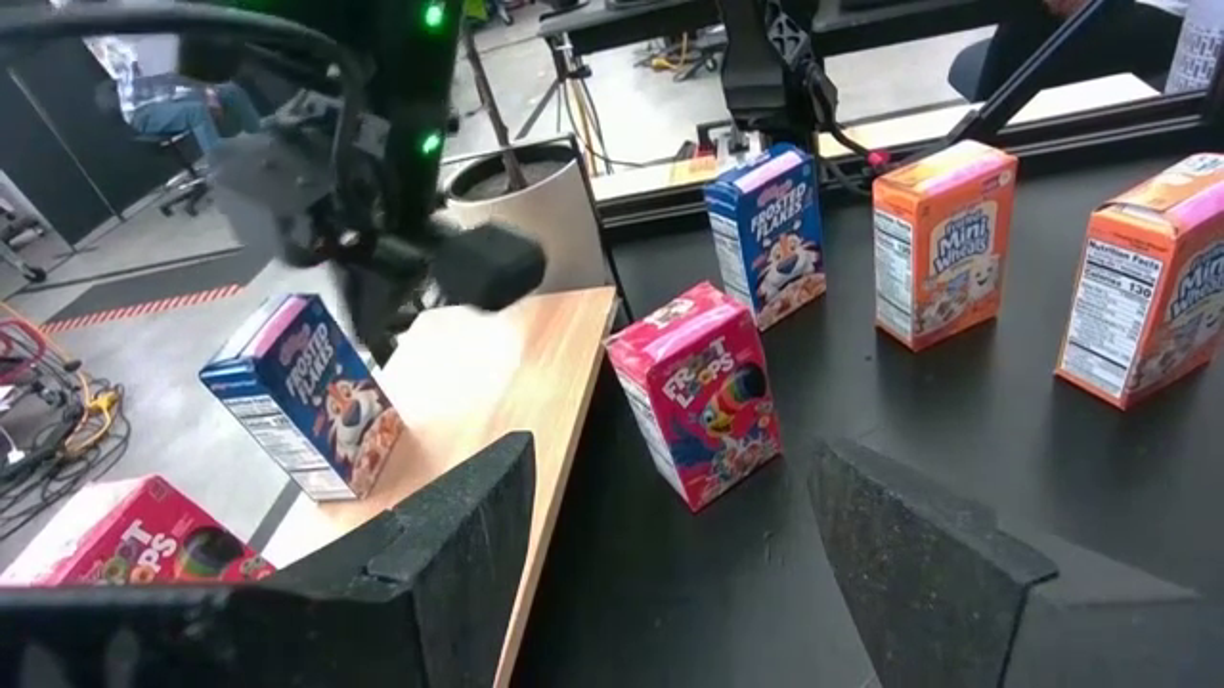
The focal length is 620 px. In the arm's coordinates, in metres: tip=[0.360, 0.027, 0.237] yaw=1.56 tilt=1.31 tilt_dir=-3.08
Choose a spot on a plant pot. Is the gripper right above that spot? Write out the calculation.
Plant pot: pixel (546, 211)
Where the gripper would land: below the image
Error right in the image: about -0.099 m
Error up in the image: about 0.404 m
Image right, in the arm's axes = (cos(yaw), sin(yaw)) = (cos(1.56), sin(1.56)) = (0.011, 1.000)
Image up, in the arm's axes = (-sin(yaw), cos(yaw)) = (-1.000, 0.011)
Move = error right * image right + error up * image up = -0.099 * (0.011, 1.000) + 0.404 * (-1.000, 0.011) = (-0.405, -0.095) m
New position = tip + move = (0.360, 0.027) + (-0.405, -0.095) = (-0.045, -0.068) m
Length of the move = sqrt((-0.405)^2 + (-0.095)^2) = 0.416 m
Lined up (within 0.02 m)? 0.416 >= 0.02, so no
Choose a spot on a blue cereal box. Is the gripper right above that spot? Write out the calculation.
Blue cereal box: pixel (287, 373)
Where the gripper would land: below the image
Error right in the image: about -0.233 m
Error up in the image: about 0.207 m
Image right, in the arm's axes = (cos(yaw), sin(yaw)) = (cos(1.56), sin(1.56)) = (0.011, 1.000)
Image up, in the arm's axes = (-sin(yaw), cos(yaw)) = (-1.000, 0.011)
Move = error right * image right + error up * image up = -0.233 * (0.011, 1.000) + 0.207 * (-1.000, 0.011) = (-0.210, -0.231) m
New position = tip + move = (0.360, 0.027) + (-0.210, -0.231) = (0.150, -0.204) m
Length of the move = sqrt((-0.210)^2 + (-0.231)^2) = 0.312 m
Lined up (within 0.02 m)? 0.312 >= 0.02, so no
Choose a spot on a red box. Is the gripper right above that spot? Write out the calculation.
Red box: pixel (129, 534)
Where the gripper would land: below the image
Error right in the image: about -0.257 m
Error up in the image: about 0.095 m
Image right, in the arm's axes = (cos(yaw), sin(yaw)) = (cos(1.56), sin(1.56)) = (0.011, 1.000)
Image up, in the arm's axes = (-sin(yaw), cos(yaw)) = (-1.000, 0.011)
Move = error right * image right + error up * image up = -0.257 * (0.011, 1.000) + 0.095 * (-1.000, 0.011) = (-0.098, -0.256) m
New position = tip + move = (0.360, 0.027) + (-0.098, -0.256) = (0.262, -0.229) m
Length of the move = sqrt((-0.098)^2 + (-0.256)^2) = 0.274 m
Lined up (within 0.02 m)? 0.274 >= 0.02, so no
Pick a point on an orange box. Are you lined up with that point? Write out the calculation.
Orange box: pixel (941, 199)
Where the gripper would land: below the image
Error right in the image: about 0.161 m
Error up in the image: about 0.275 m
Image right, in the arm's axes = (cos(yaw), sin(yaw)) = (cos(1.56), sin(1.56)) = (0.011, 1.000)
Image up, in the arm's axes = (-sin(yaw), cos(yaw)) = (-1.000, 0.011)
Move = error right * image right + error up * image up = 0.161 * (0.011, 1.000) + 0.275 * (-1.000, 0.011) = (-0.273, 0.164) m
New position = tip + move = (0.360, 0.027) + (-0.273, 0.164) = (0.087, 0.191) m
Length of the move = sqrt((-0.273)^2 + 0.164^2) = 0.318 m
Lined up (within 0.02 m)? 0.318 >= 0.02, so no
